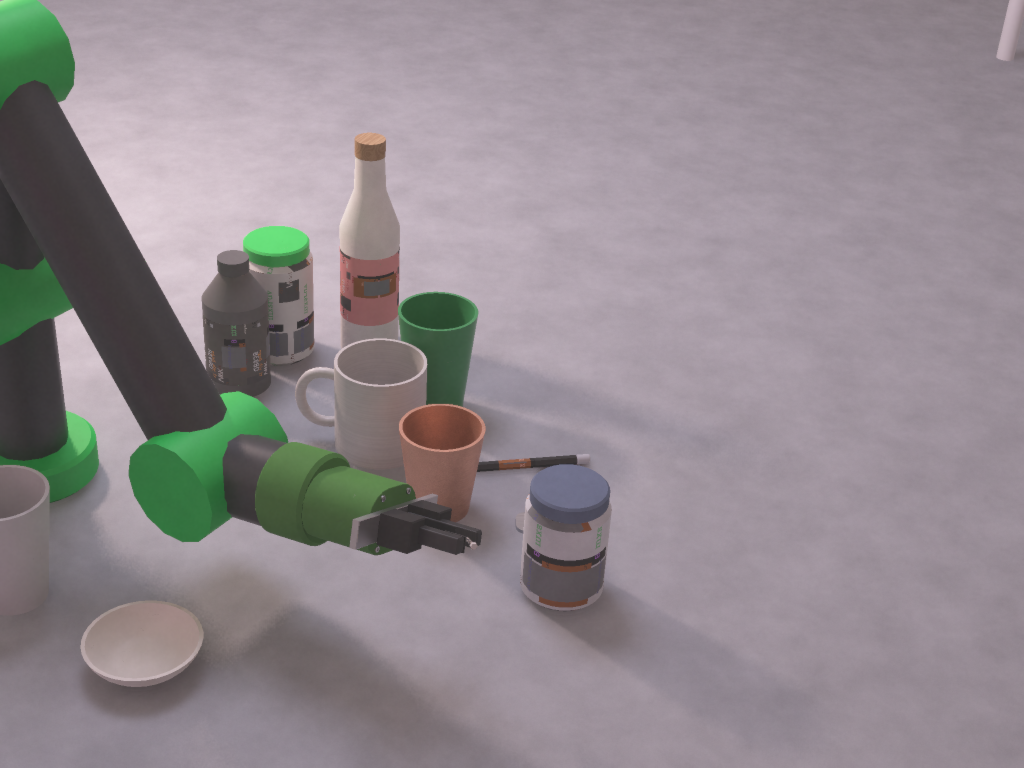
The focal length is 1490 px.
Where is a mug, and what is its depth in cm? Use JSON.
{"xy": [370, 405], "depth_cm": 133.7}
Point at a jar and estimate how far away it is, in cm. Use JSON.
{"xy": [285, 289], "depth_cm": 146.7}
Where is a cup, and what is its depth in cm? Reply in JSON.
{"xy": [441, 343], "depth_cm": 138.5}
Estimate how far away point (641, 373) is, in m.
1.544
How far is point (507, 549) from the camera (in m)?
1.283
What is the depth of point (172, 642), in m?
1.155
